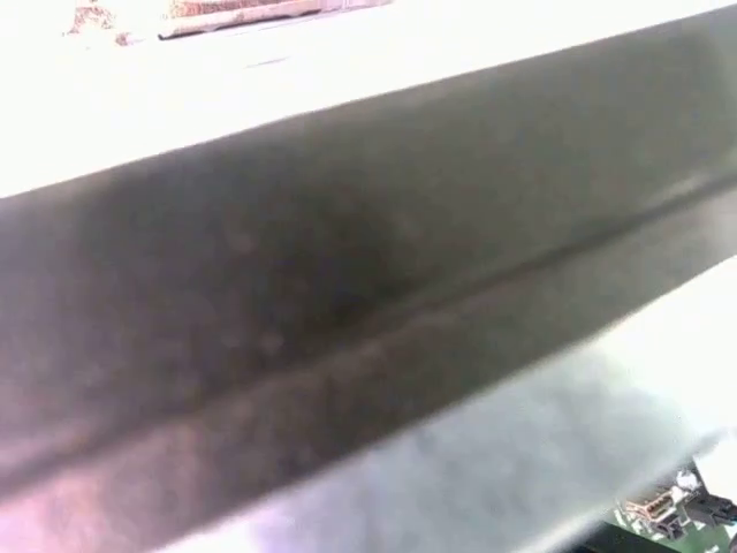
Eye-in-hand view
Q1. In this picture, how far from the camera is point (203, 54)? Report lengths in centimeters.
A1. 20.3 centimeters

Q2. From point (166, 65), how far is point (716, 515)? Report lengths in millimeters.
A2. 302 millimeters

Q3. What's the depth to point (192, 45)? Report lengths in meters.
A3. 0.202 meters

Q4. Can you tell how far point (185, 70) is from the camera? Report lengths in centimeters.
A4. 20.2 centimeters

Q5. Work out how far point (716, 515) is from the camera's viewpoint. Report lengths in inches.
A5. 7.4 inches

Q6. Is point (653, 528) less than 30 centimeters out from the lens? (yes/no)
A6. yes

